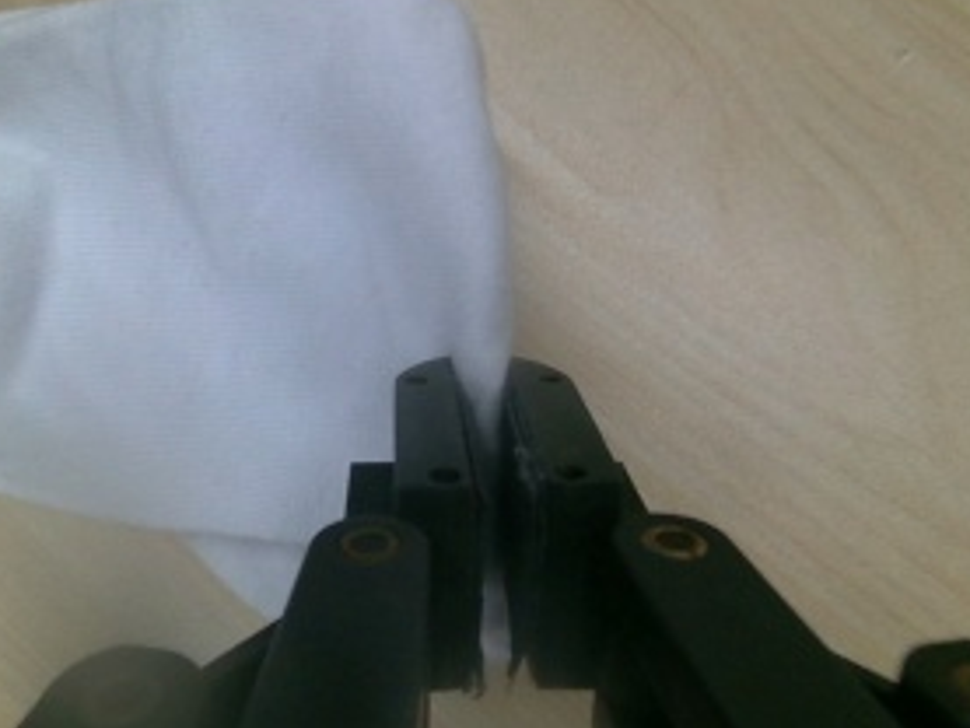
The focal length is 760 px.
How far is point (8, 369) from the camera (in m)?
0.133
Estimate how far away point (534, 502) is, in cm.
7.6
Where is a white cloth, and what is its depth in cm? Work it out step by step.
Location: (197, 148)
Edges: (84, 4), (127, 521)
Span in pixels = √((127 - 84)² + (521 - 4)²) = 519 px
Real span ≈ 8.6 cm
Depth = focal length × real span / span in pixels = 760 × 8.6 / 519 = 12.6 cm
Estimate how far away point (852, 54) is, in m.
0.127
